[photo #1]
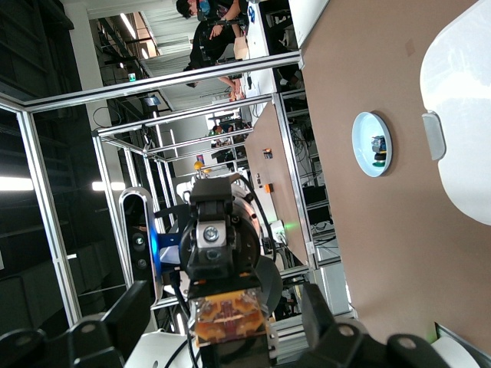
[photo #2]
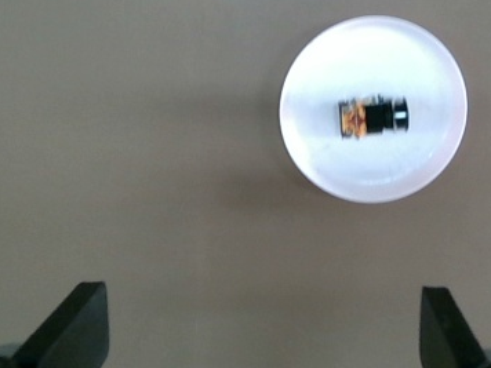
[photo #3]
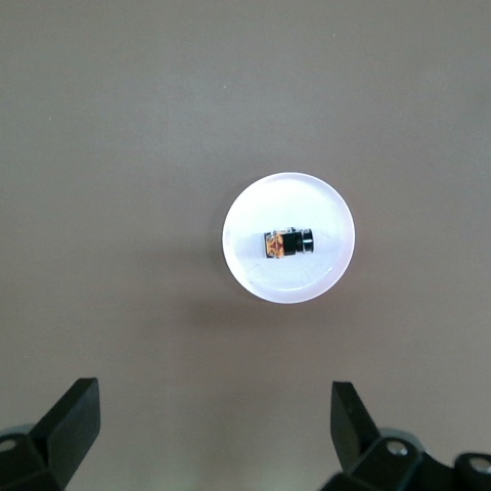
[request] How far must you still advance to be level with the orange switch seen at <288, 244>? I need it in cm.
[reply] 38.4
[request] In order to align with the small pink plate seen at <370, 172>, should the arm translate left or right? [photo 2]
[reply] right
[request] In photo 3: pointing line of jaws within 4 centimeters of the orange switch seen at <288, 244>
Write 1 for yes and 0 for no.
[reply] 0
